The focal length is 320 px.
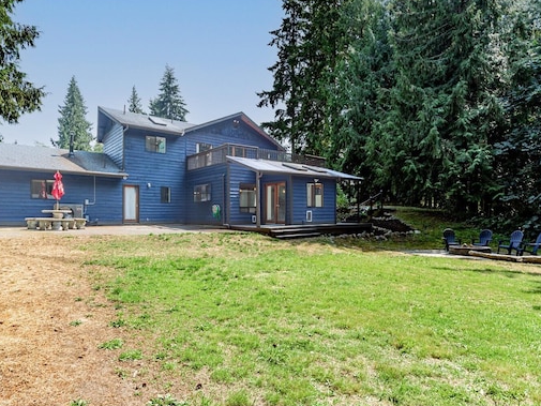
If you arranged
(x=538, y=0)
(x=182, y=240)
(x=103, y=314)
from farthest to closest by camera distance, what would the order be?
1. (x=538, y=0)
2. (x=182, y=240)
3. (x=103, y=314)

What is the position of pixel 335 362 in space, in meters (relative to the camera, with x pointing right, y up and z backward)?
(0.65, -1.60, -3.18)

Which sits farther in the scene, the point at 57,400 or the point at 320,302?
the point at 320,302

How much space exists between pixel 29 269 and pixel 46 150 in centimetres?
1419

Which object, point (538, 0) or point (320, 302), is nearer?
point (320, 302)

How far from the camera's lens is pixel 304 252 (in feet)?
32.6

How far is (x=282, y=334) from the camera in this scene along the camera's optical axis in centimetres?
381

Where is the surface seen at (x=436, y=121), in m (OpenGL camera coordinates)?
(7.70, 3.76, -14.98)

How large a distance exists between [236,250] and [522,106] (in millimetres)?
15045

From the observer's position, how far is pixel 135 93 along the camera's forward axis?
165 feet

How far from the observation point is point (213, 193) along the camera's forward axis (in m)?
17.6

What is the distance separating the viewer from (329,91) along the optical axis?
22.4m

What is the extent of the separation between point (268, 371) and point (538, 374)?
2540 mm

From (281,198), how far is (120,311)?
12474 millimetres

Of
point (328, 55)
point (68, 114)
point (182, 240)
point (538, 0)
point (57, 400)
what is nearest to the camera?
point (57, 400)

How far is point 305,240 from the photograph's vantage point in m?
12.4

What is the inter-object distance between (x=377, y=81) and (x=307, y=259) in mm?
15156

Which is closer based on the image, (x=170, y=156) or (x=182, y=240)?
(x=182, y=240)

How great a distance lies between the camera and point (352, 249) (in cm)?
1143

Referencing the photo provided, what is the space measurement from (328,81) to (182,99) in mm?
26163

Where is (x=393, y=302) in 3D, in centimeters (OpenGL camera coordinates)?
(193, -156, -497)

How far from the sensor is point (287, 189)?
15765 millimetres

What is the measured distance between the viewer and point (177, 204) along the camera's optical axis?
63.7 ft
